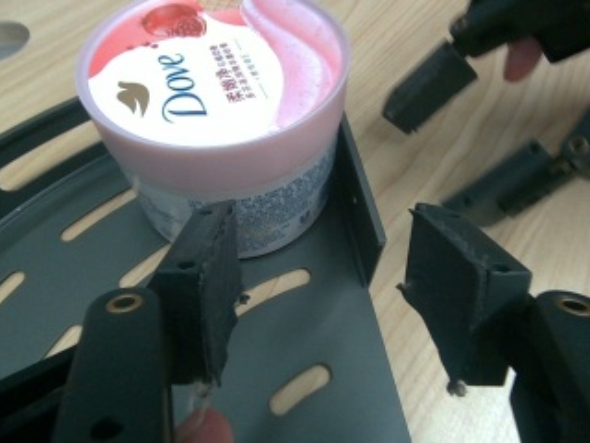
The spot at x=240, y=139 is less than 15 centimeters from camera, true? Yes or no?
Yes
What is the direct line distance between the spot at x=240, y=139 and the spot at x=489, y=290 (cm)?
7.8 centimeters
Camera-wise, the spot at x=179, y=83 or the spot at x=362, y=299, which is closer?
The spot at x=179, y=83
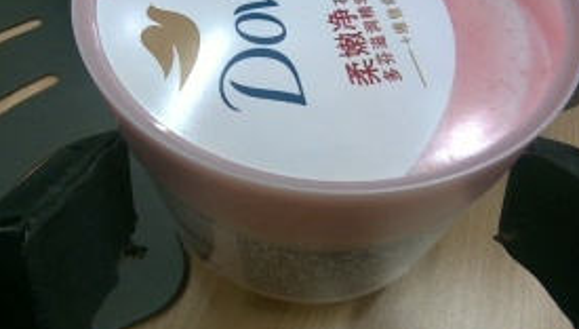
The spot at x=323, y=87 is less than 3 centimeters from camera, true? Yes or no?
No
What is the direct line distance between the spot at x=468, y=28 and the spot at x=76, y=296 (cm)?
7.7 centimeters
Camera-wise, the spot at x=295, y=230 or the spot at x=171, y=277, which is closer?
The spot at x=295, y=230
